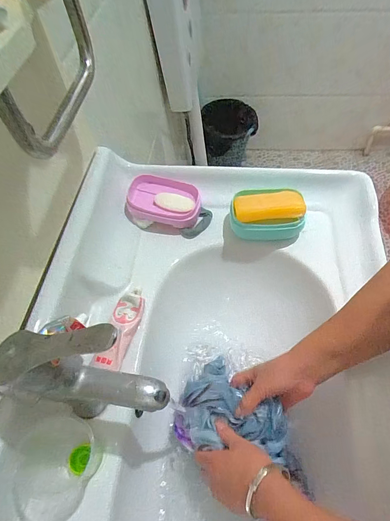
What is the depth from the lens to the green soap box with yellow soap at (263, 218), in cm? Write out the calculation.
Opposite edges: (229, 215), (305, 215)
Actual size across the line of sight ≈ 12.5 cm
Apparent size = 305 - 229 = 76 px
Focal length ≈ 300 px
Depth = focal length × actual size / apparent size = 300 × 12.5 / 76 = 49.3 cm
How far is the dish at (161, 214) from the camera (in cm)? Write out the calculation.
Opposite edges: (126, 195), (200, 210)
Actual size across the line of sight ≈ 12.8 cm
Apparent size = √((200 - 126)² + (210 - 195)²) = 76 px
Depth = focal length × actual size / apparent size = 300 × 12.8 / 76 = 50.5 cm
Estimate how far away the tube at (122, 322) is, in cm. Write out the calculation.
Opposite edges: (138, 289), (104, 369)
Actual size across the line of sight ≈ 12.1 cm
Apparent size = √((138 - 104)² + (369 - 289)²) = 87 px
Depth = focal length × actual size / apparent size = 300 × 12.1 / 87 = 41.7 cm
